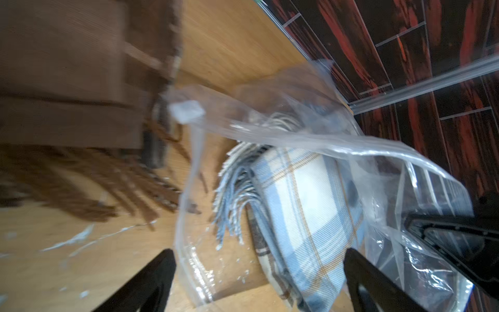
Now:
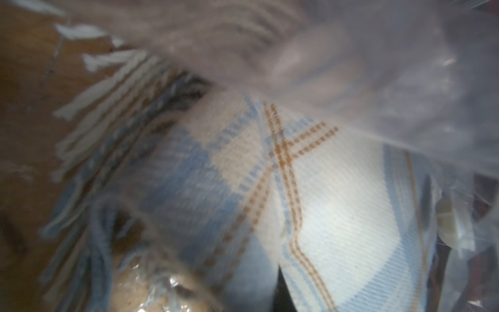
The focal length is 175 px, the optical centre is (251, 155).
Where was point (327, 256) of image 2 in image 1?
[299, 203]
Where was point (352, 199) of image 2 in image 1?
[308, 181]
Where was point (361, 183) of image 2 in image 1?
[311, 176]
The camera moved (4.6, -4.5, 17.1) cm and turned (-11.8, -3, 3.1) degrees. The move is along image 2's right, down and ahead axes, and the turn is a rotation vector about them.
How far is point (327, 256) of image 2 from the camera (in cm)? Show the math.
Same point in image 1: (299, 203)
Lens distortion: small, but non-square pixels can throw off triangulation
Depth by eye: about 9.8 cm
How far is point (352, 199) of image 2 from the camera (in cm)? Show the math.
Same point in image 1: (308, 181)
Lens distortion: small
With the camera's turn undone = (308, 181) rotated by (11.8, 3, -3.1) degrees = (318, 142)
Parallax in y = 142 - 199 = -57 px
Pixels from centre = 142 - 155 = -13 px
Depth = (focal length * move down - pixels from centre * move ahead) / parallax = (175 * (-4.5) - (-13) * 17.1) / (-57) = (-787.5 - (-222.3)) / (-57) = -565.2 / (-57) = 9.9 cm
